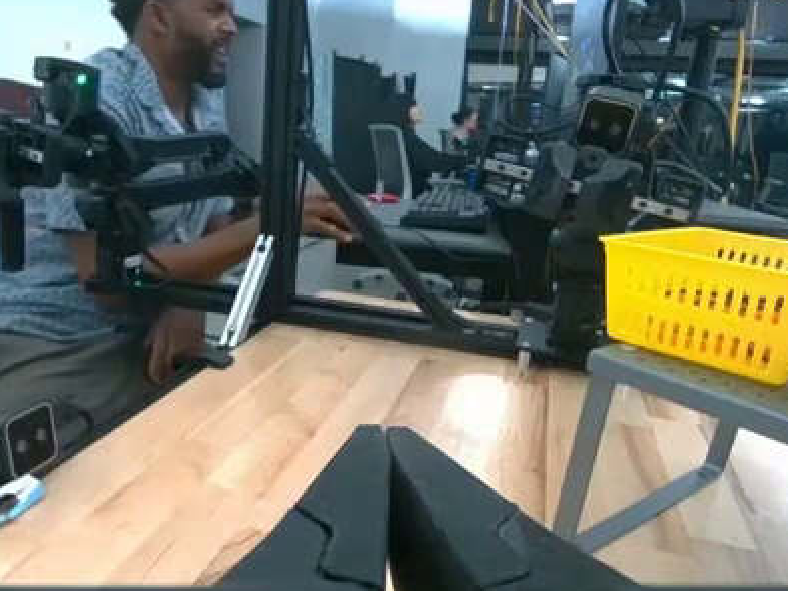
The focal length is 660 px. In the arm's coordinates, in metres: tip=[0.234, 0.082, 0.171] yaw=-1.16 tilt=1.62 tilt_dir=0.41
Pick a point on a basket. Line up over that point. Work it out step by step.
Basket: pixel (718, 294)
Where the gripper would land: below the image
Offset right in the image ~ 0.184 m
Offset up in the image ~ 0.217 m
Image right, in the arm's axes = (cos(yaw), sin(yaw)) = (cos(-1.16), sin(-1.16)) = (0.399, -0.917)
Image up, in the arm's axes = (-sin(yaw), cos(yaw)) = (0.917, 0.399)
Move = offset right * image right + offset up * image up = 0.184 * (0.399, -0.917) + 0.217 * (0.917, 0.399) = (0.272, -0.082) m
Goal = tip + move = (0.234, 0.082) + (0.272, -0.082) = (0.506, 0.000) m
Distance to move = sqrt(0.272**2 + (-0.082)**2) = 0.284 m
Lined up to begin with (within 0.02 m)? 0.284 >= 0.02, so no
